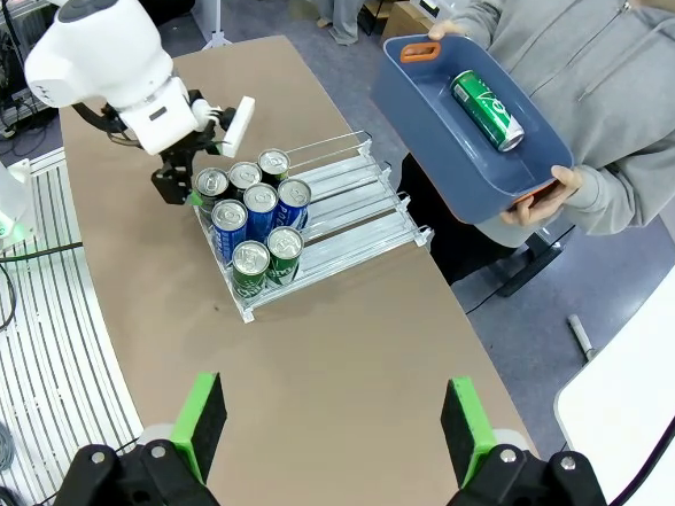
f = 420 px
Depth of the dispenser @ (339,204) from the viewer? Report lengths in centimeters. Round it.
79 centimeters
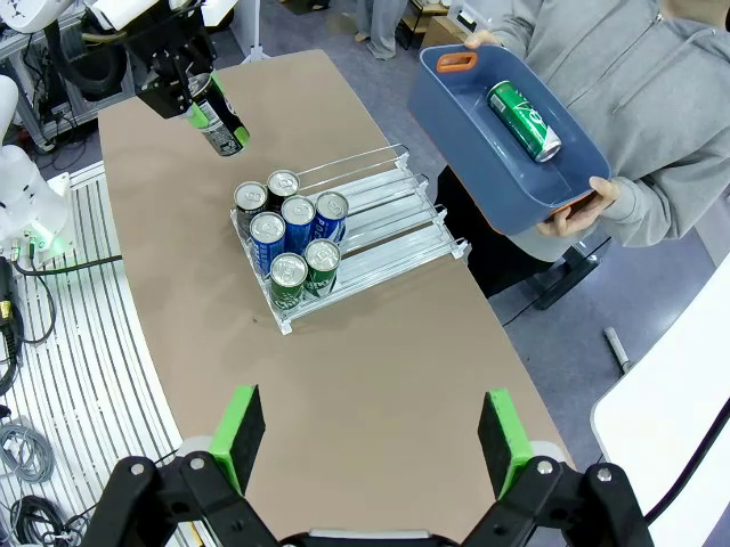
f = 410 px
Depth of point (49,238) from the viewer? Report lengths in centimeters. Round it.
74 centimeters
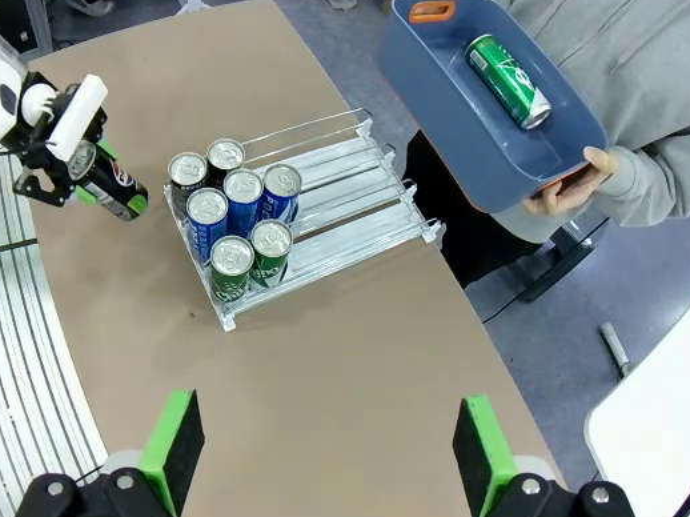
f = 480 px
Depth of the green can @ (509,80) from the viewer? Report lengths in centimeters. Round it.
61 centimeters
